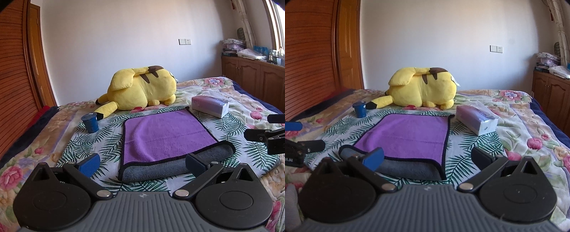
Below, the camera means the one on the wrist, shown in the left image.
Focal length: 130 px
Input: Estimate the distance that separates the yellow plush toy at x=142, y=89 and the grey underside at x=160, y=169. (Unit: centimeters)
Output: 48 cm.
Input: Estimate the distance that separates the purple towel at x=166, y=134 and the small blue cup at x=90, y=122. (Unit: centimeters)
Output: 28 cm.
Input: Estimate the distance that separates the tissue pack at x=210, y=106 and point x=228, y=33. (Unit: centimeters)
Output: 181 cm.
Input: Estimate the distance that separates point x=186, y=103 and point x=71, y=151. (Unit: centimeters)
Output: 59 cm.
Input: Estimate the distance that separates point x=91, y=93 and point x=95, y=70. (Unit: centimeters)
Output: 32 cm.
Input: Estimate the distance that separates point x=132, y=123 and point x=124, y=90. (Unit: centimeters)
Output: 21 cm.
